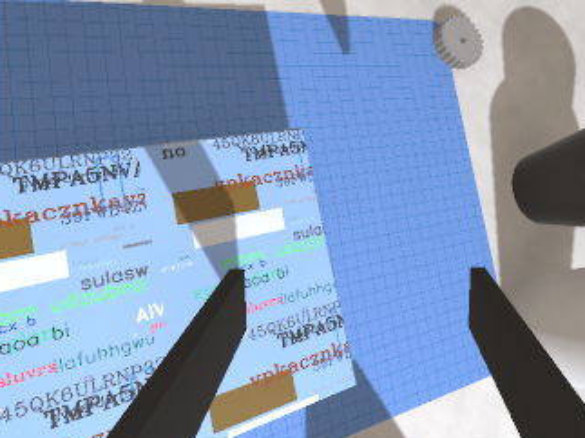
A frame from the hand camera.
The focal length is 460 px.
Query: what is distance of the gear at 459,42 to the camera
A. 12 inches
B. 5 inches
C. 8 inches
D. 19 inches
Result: A
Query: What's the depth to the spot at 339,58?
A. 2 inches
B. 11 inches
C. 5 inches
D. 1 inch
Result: B
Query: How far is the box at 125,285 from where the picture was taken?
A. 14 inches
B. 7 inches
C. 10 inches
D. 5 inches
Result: B
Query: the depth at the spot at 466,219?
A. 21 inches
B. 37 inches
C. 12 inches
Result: C
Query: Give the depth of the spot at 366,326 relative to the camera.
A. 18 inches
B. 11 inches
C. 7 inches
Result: B
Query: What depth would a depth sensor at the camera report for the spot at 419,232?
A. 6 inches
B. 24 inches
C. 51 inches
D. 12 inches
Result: D
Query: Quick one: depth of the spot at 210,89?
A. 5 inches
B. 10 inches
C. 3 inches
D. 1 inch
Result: B
